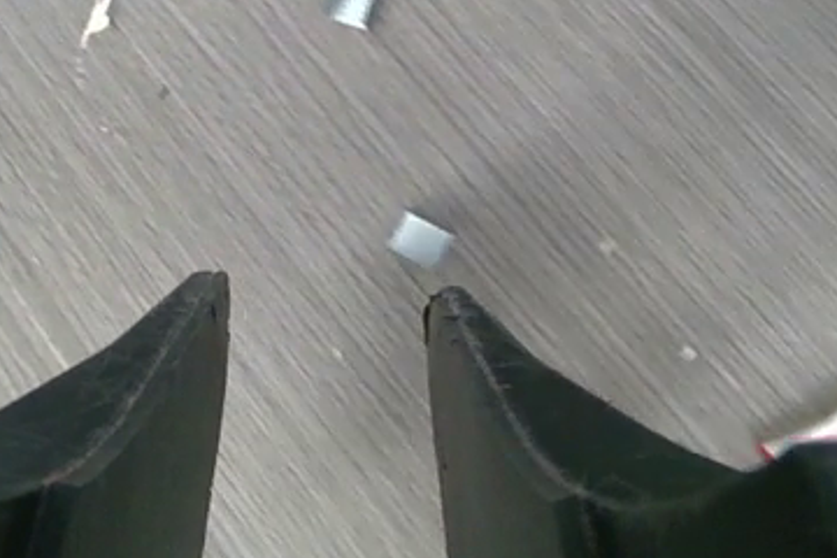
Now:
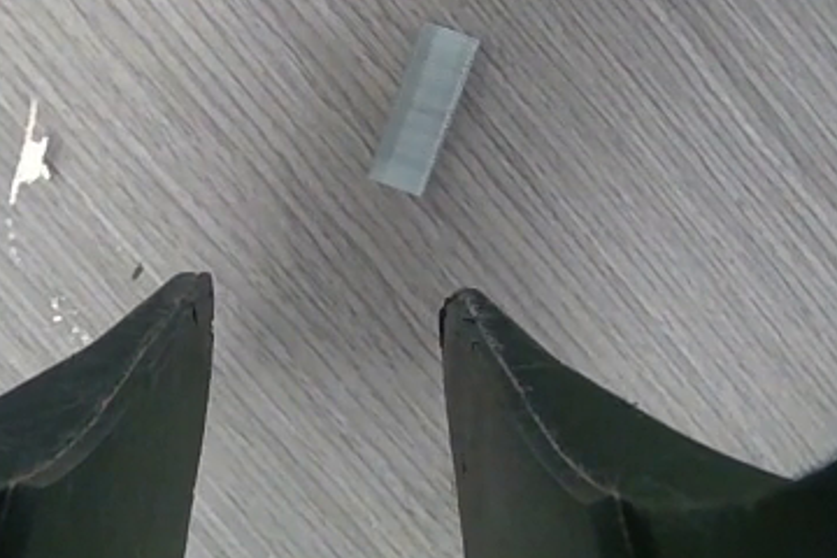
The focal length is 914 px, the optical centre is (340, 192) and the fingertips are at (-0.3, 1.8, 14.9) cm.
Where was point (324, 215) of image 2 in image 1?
[298, 46]
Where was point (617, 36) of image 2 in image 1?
out of view
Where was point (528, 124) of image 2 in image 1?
out of view
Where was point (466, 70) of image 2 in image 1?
out of view
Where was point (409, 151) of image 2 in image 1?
out of view
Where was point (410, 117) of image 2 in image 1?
out of view
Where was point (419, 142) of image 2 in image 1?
out of view
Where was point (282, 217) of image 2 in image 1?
[268, 49]
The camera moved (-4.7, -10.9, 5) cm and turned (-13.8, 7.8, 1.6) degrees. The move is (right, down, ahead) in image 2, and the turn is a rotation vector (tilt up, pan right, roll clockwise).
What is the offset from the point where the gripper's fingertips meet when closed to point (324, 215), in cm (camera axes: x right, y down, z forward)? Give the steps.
In image 1: (298, 46)
Lens distortion: small
Corrected for the turn = (298, 46) rotated by (13.8, -7.8, -1.6) degrees = (156, -195)
Parallax in y = -195 − 215 = -410 px
Pixels from centre = -195 − 192 = -387 px
Depth = (focal length × move down − pixels from centre × move ahead) / parallax = (914 × (-10.9) − (-387) × 5) / (-410) = (-9962.6 − (-1935)) / (-410) = -8027.6 / (-410) = 19.6 cm
Right of the camera = (x − centre x) × depth / focal length = (324 − 340) × 19.6 / 914 = -0.3 cm
Down from the camera = (y − centre y) × depth / focal length = (215 − 192) × 19.6 / 914 = 0.5 cm
Offset = (right, down, depth) − fingertips = (-0.3, 0.5, 19.6) − (-0.3, 1.8, 14.9) = (0.0, -1.3, 4.7) cm
Between the fingers? no
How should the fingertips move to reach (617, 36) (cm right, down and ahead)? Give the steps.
In image 1: out of view, so can't triangulate
Depth by eye ≈ 18.8 cm
Right of the camera = (x − centre x) × depth / focal length = (617 − 340) × 18.8 / 914 = 5.7 cm
Down from the camera = (y − centre y) × depth / focal length = (36 − 192) × 18.8 / 914 = -3.2 cm
Offset = (right, down, depth) − fingertips = (5.7, -3.2, 18.8) − (-0.3, 1.8, 14.9) = (6.0, -5.0, 3.9) cm
Between the fingers? no
